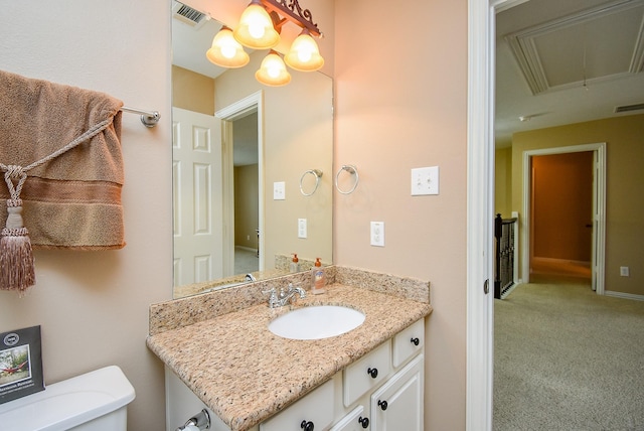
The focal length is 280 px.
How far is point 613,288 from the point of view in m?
3.88

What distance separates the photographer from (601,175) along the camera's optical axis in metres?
3.90

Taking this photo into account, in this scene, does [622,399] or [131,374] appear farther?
[622,399]

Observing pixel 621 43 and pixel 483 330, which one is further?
pixel 621 43

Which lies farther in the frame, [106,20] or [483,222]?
[483,222]

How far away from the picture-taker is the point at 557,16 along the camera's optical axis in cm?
181

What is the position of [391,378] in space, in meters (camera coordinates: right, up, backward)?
(0.26, -0.60, -1.04)

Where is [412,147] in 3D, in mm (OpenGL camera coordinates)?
(413, 312, -1294)

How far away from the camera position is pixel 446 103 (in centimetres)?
120

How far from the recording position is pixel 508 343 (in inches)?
100

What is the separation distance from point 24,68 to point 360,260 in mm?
1389

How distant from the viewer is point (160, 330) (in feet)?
3.10

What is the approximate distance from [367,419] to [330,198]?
1033 mm

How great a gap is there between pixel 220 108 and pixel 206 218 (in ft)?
1.52

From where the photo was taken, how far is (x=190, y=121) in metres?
1.07

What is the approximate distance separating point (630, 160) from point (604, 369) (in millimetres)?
3130

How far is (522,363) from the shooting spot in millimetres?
2240

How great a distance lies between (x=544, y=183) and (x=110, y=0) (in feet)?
24.9

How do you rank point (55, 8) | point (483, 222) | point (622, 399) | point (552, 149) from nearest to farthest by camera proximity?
point (55, 8) → point (483, 222) → point (622, 399) → point (552, 149)

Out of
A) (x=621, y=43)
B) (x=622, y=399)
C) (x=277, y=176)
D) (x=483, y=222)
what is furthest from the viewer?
(x=621, y=43)

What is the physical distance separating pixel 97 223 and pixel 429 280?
1213 mm

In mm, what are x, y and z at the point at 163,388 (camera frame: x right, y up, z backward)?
(-541, -589, -962)

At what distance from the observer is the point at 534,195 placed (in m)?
6.24
